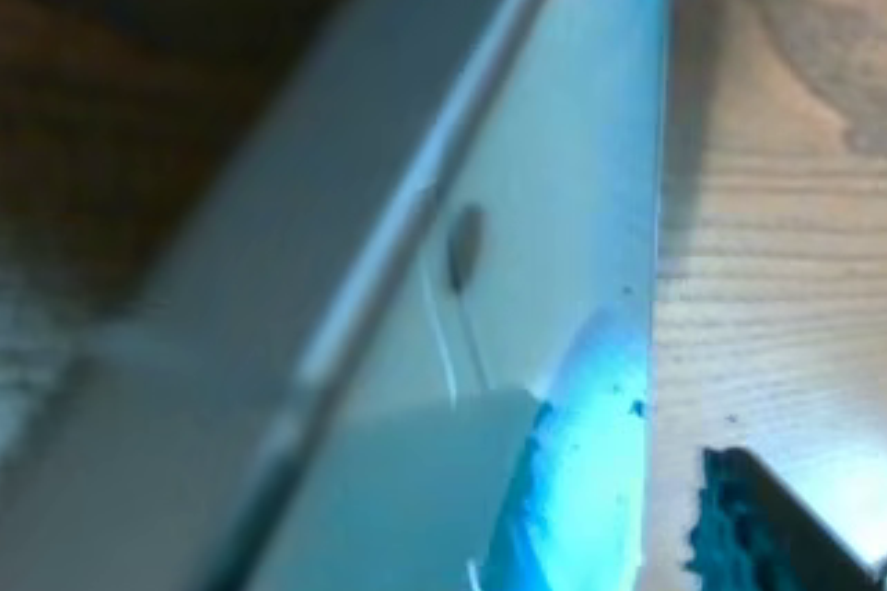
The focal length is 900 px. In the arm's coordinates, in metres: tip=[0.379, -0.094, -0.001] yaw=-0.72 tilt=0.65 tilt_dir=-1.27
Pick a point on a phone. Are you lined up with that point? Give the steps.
Phone: pixel (471, 236)
Where the gripper would land if lowered straight down: (471, 421)
Error right in the image ≈ -0.005 m
Error up in the image ≈ 0.047 m
Image right, in the arm's axes = (cos(yaw), sin(yaw)) = (cos(-0.72), sin(-0.72)) = (0.752, -0.659)
Image up, in the arm's axes = (-sin(yaw), cos(yaw)) = (0.659, 0.752)
Move = error right × image right + error up × image up = -0.005 × (0.752, -0.659) + 0.047 × (0.659, 0.752) = (0.027, 0.039) m
New position = tip + move = (0.379, -0.094) + (0.027, 0.039) = (0.406, -0.055) m
Length of the move = √(0.027² + 0.039²) = 0.047 m
Lined up (within 0.02 m)? 0.047 ≥ 0.02, so no
